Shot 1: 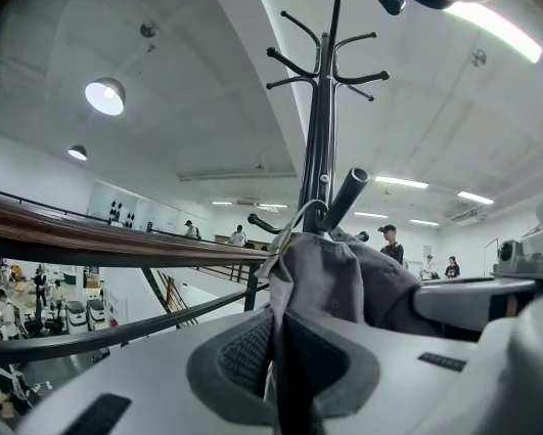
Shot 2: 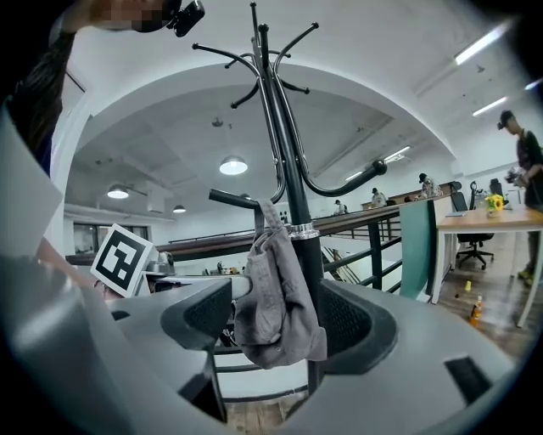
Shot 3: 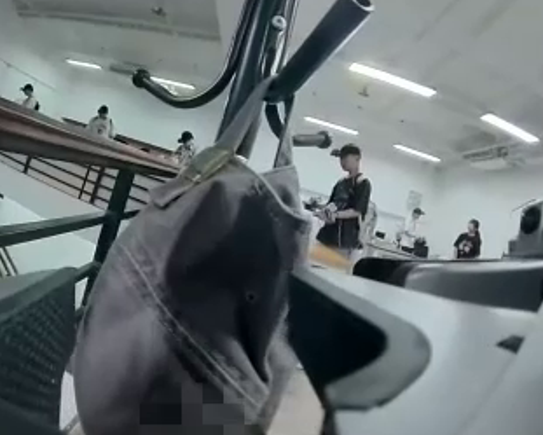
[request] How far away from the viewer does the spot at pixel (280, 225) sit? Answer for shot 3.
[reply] 0.5 feet.
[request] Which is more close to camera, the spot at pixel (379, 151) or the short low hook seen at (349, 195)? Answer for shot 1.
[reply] The short low hook seen at (349, 195).
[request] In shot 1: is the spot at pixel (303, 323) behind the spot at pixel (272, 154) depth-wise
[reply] No.
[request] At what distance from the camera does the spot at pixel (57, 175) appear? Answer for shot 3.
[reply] 9.4 feet.
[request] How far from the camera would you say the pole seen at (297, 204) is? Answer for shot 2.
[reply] 0.7 feet.
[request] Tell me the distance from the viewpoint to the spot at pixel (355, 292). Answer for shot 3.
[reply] 0.3 feet.
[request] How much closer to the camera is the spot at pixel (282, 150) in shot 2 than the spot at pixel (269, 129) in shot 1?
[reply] 8.9 feet.
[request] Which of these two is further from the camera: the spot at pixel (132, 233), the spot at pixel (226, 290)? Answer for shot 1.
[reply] The spot at pixel (226, 290).
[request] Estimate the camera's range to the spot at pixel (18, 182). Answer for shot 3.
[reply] 8.9 feet.
